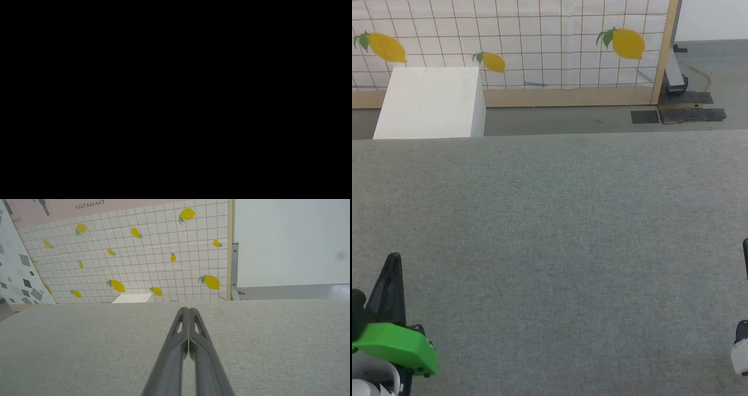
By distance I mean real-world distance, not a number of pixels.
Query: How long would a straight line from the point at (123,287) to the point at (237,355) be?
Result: 93.0 cm.
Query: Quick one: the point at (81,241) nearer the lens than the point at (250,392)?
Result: No.
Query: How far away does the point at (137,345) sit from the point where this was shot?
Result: 30.2 cm.
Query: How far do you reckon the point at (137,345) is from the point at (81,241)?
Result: 91.5 cm.
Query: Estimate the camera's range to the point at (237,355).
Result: 24.7 cm.
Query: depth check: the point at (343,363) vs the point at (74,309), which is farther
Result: The point at (74,309).
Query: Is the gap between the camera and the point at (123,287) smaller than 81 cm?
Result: No.
